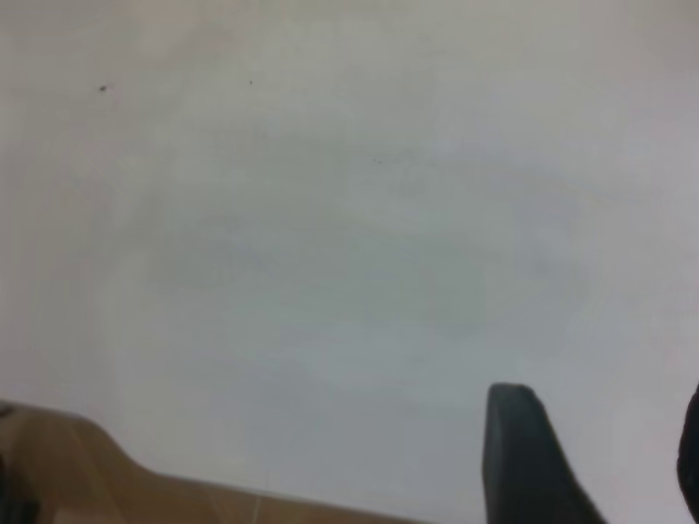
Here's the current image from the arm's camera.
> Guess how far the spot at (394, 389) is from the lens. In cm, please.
Roughly 43.0 cm.
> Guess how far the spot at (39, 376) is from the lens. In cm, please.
Roughly 42.7 cm.
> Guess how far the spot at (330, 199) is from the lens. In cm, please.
Roughly 48.5 cm.
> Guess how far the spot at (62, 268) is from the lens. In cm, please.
Roughly 45.7 cm.
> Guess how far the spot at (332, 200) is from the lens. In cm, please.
Roughly 48.4 cm.
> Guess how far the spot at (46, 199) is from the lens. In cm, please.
Roughly 47.8 cm.
